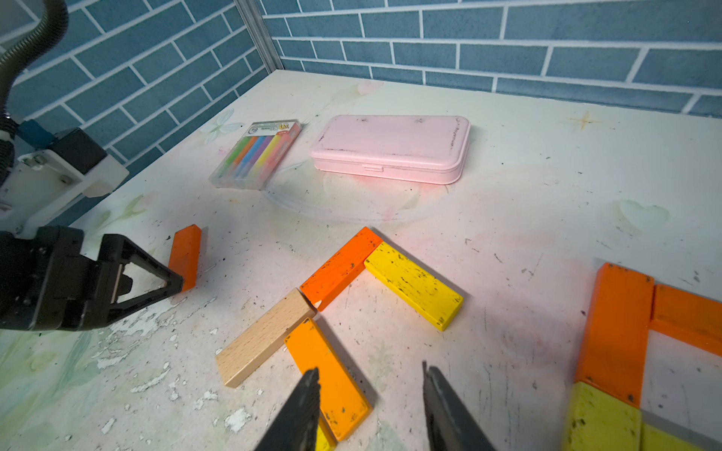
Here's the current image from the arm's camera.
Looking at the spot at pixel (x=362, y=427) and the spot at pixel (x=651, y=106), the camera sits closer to the spot at pixel (x=362, y=427).
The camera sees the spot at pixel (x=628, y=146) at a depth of 26.8 cm.
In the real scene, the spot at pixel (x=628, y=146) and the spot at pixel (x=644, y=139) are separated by 1.8 cm, point to point.
